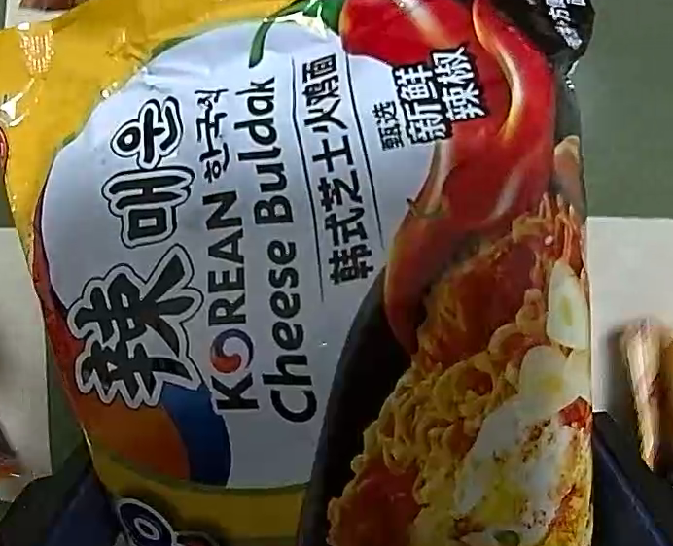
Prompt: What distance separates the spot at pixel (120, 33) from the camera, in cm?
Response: The estimated depth of the spot at pixel (120, 33) from the camera is 7 cm.

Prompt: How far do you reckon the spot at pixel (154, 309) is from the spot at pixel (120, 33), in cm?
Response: Measured in 3D, the distance from the spot at pixel (154, 309) to the spot at pixel (120, 33) is 4 cm.

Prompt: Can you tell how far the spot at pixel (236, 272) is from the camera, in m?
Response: The depth of the spot at pixel (236, 272) is 0.07 m.

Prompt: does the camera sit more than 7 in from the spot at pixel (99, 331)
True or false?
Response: False.

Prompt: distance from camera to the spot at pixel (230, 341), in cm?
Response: The distance from the camera to the spot at pixel (230, 341) is 7 cm.

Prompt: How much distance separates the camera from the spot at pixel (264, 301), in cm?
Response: The spot at pixel (264, 301) has a depth from the camera of 7 cm.

